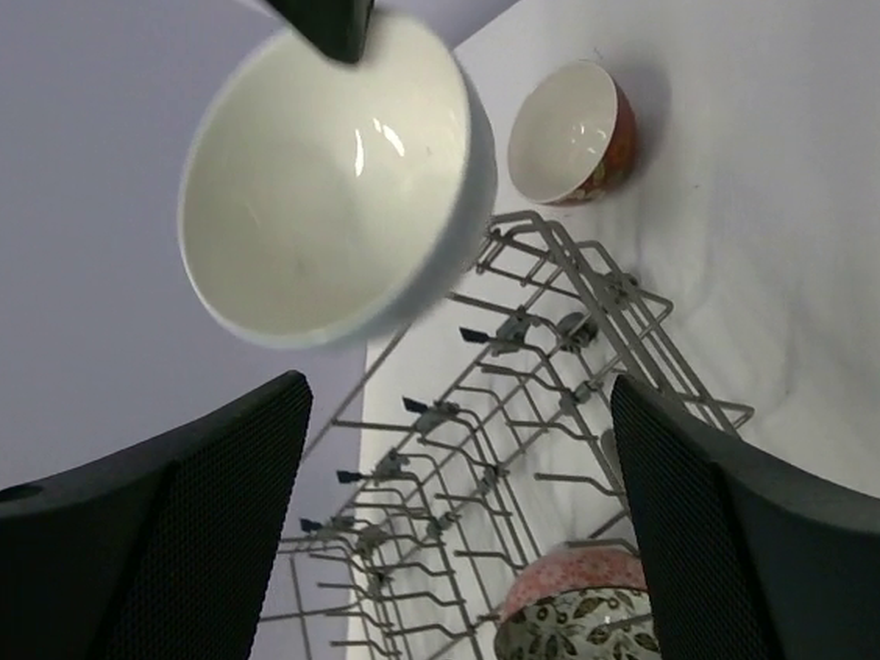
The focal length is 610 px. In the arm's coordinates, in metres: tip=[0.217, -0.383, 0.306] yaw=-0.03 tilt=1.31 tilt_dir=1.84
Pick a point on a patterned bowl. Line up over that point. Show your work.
Patterned bowl: at (559, 637)
Spot straight below the gripper: (862, 455)
Error right in the image ≈ -0.188 m
Error up in the image ≈ -0.115 m
Image right, in the arm's axes = (cos(yaw), sin(yaw)) = (cos(-0.03), sin(-0.03)) = (1.000, -0.030)
Image up, in the arm's axes = (-sin(yaw), cos(yaw)) = (0.030, 1.000)
Move = error right × image right + error up × image up = -0.188 × (1.000, -0.030) + (-0.115) × (0.030, 1.000) = (-0.191, -0.109) m
Target = tip + move = (0.217, -0.383) + (-0.191, -0.109) = (0.026, -0.492) m
Length of the move = √((-0.191)² + (-0.109)²) = 0.220 m
Lined up already (within 0.02 m)? 0.220 ≥ 0.02, so no
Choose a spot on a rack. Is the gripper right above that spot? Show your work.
Rack: at (493, 470)
Spot straight below the gripper: (862, 455)
Error right in the image ≈ -0.272 m
Error up in the image ≈ -0.001 m
Image right, in the arm's axes = (cos(yaw), sin(yaw)) = (cos(-0.03), sin(-0.03)) = (1.000, -0.030)
Image up, in the arm's axes = (-sin(yaw), cos(yaw)) = (0.030, 1.000)
Move = error right × image right + error up × image up = -0.272 × (1.000, -0.030) + (-0.001) × (0.030, 1.000) = (-0.272, 0.007) m
Target = tip + move = (0.217, -0.383) + (-0.272, 0.007) = (-0.055, -0.376) m
Length of the move = √((-0.272)² + 0.007²) = 0.272 m
Lined up (within 0.02 m)? 0.272 ≥ 0.02, so no
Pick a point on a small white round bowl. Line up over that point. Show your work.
Small white round bowl: at (573, 138)
Spot straight below the gripper: (862, 455)
Error right in the image ≈ -0.173 m
Error up in the image ≈ 0.272 m
Image right, in the arm's axes = (cos(yaw), sin(yaw)) = (cos(-0.03), sin(-0.03)) = (1.000, -0.030)
Image up, in the arm's axes = (-sin(yaw), cos(yaw)) = (0.030, 1.000)
Move = error right × image right + error up × image up = -0.173 × (1.000, -0.030) + 0.272 × (0.030, 1.000) = (-0.165, 0.277) m
Target = tip + move = (0.217, -0.383) + (-0.165, 0.277) = (0.052, -0.106) m
Length of the move = √((-0.165)² + 0.277²) = 0.322 m
Lined up already (within 0.02 m)? 0.322 ≥ 0.02, so no
